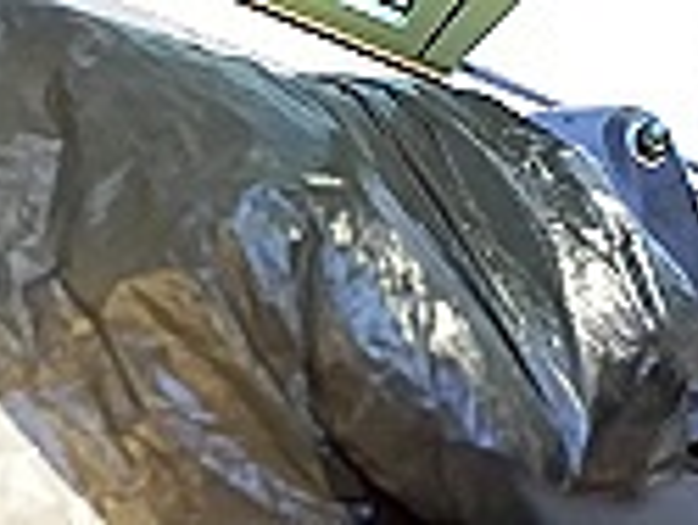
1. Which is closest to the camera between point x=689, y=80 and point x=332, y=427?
point x=332, y=427
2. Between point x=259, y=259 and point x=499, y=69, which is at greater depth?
point x=499, y=69
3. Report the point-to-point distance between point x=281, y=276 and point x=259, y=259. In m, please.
around 0.007 m
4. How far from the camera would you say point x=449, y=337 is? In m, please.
around 0.123 m
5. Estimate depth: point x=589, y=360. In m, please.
around 0.134 m
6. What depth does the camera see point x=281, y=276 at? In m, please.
around 0.126 m
